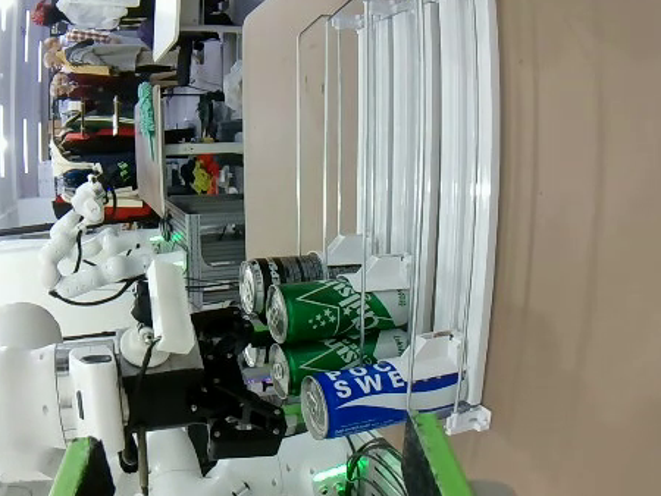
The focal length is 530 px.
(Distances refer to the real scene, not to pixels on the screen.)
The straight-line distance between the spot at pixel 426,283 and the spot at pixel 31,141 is 687.0 cm.
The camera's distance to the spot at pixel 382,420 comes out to 39.8 cm.
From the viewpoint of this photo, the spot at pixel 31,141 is 599.2 cm away.
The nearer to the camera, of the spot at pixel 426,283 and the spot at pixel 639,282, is the spot at pixel 639,282.
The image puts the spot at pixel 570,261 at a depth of 34.1 cm.
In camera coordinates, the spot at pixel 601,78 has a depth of 30.1 cm.
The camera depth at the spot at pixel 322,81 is 66.9 cm.
